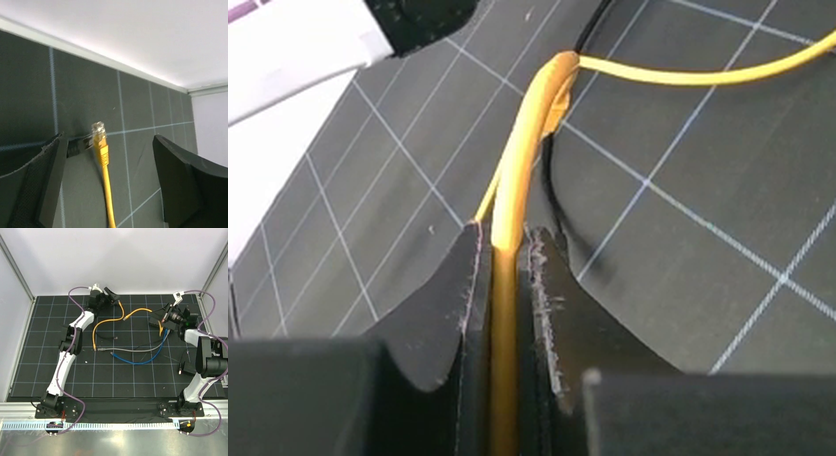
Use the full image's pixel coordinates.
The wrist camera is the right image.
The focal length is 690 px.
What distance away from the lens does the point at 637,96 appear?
43.7 cm

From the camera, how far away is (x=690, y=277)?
35.6 cm

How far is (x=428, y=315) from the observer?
0.095 metres

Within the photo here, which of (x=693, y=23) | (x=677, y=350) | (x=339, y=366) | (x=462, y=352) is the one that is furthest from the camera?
(x=693, y=23)

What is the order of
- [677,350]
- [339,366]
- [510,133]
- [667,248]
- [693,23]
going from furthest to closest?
[510,133], [693,23], [667,248], [677,350], [339,366]

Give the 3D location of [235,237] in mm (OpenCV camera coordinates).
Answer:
(-394, 12, 916)

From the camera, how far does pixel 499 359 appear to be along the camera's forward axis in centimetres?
10.7

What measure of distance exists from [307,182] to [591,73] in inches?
17.67

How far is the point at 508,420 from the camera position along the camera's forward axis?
10.0cm

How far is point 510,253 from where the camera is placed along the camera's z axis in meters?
0.125

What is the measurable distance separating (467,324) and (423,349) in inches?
0.46

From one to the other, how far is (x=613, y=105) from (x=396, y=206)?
9.89 inches

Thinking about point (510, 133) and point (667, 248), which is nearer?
point (667, 248)

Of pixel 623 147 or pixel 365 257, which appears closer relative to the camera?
pixel 623 147

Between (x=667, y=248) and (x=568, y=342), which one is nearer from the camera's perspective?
(x=568, y=342)

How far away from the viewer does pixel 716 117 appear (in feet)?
1.250

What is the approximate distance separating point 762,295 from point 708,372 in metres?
0.043

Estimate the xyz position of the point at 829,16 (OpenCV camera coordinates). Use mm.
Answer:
(154, -109, 349)

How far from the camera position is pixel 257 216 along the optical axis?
913mm

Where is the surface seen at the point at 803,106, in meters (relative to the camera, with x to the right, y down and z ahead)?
(0.135, -0.060, 0.342)

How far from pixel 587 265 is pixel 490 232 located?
282mm

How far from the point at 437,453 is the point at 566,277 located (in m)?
0.052

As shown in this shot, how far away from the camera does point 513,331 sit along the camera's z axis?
114 millimetres
